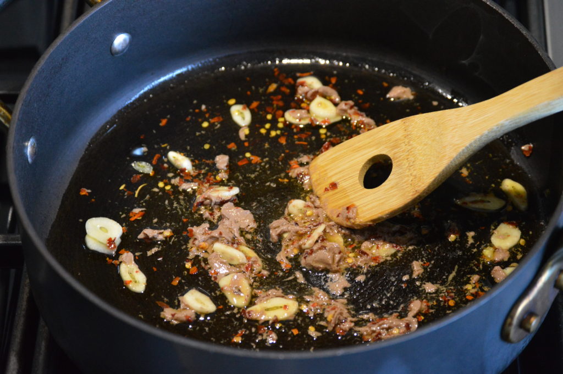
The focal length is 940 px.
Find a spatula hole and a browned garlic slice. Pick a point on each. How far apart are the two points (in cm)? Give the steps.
Spatula hole: at (376, 171), depth ≈ 47.6 cm
Browned garlic slice: at (273, 310), depth ≈ 41.7 cm
Gap in the image plane ≈ 8.1 cm
Depth gap = 47.6 − 41.7 = 5.9 cm
Total distance = √(gap in the image plane² + depth gap²) = √(8.1² + 5.9²) = 10.0 cm
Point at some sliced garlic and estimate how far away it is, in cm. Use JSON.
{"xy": [481, 202], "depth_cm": 46.3}
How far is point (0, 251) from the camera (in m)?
0.431
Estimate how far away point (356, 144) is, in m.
0.455
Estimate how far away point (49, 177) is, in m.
0.468
